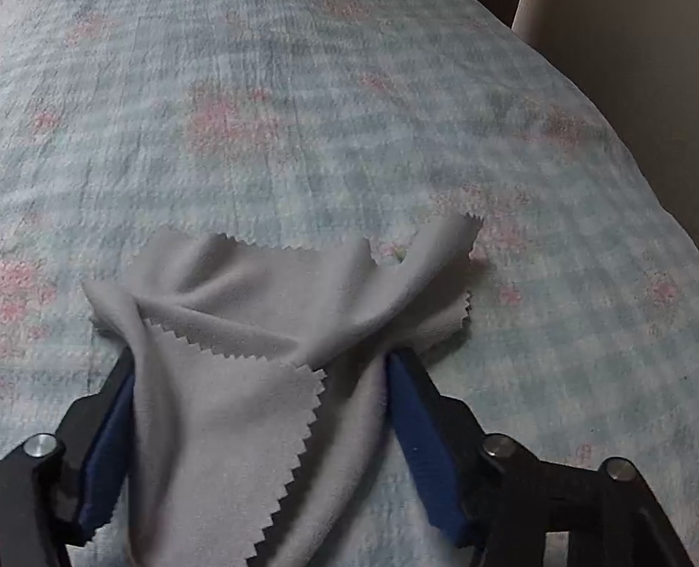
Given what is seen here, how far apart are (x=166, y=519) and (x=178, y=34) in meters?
0.254

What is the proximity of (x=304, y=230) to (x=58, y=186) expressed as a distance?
0.104 m

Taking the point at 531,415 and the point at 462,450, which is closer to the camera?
the point at 462,450

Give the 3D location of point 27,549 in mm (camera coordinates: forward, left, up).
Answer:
(44, 44, -41)

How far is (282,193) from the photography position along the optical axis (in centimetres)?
16.4

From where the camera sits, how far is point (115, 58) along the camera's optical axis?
0.677ft

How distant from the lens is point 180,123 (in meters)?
0.179

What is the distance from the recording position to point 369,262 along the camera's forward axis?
0.136 meters

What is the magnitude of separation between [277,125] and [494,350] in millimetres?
128

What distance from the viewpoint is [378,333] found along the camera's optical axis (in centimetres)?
12.3

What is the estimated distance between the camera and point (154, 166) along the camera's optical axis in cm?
16.4

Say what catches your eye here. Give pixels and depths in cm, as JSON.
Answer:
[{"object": "grey cloth", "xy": [235, 400], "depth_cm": 10.5}]

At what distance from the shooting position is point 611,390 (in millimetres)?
135

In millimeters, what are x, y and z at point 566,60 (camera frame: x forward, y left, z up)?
(440, -270, 251)

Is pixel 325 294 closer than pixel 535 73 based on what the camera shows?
Yes

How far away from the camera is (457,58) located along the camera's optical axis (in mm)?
243

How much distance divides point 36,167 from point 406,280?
0.161 meters

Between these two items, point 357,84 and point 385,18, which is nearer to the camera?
point 357,84
